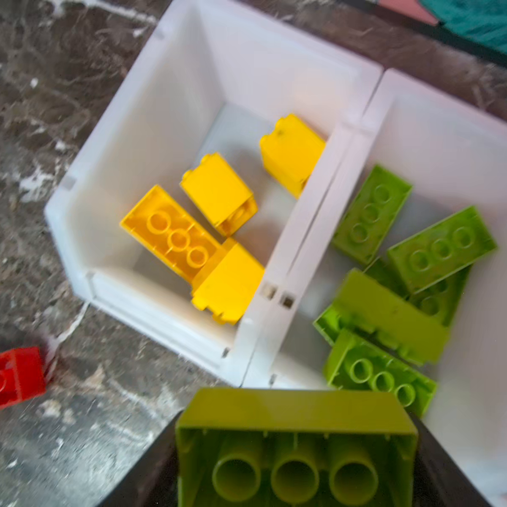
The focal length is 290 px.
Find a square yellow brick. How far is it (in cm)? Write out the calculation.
Pixel: (214, 187)
Opposite edges: (200, 210), (239, 177)
Size in pixels = √((239 - 200)² + (210 - 177)²) = 51 px
Actual size ≈ 3.2 cm
Depth = focal length × actual size / size in pixels = 290 × 3.2 / 51 = 18.2 cm
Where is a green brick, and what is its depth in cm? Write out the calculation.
Pixel: (383, 194)
Opposite edges: (348, 255), (393, 174)
Size in pixels = √((393 - 348)² + (255 - 174)²) = 93 px
Actual size ≈ 6.5 cm
Depth = focal length × actual size / size in pixels = 290 × 6.5 / 93 = 20.3 cm
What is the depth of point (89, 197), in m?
0.148
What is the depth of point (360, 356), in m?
0.170
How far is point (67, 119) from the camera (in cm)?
23.3
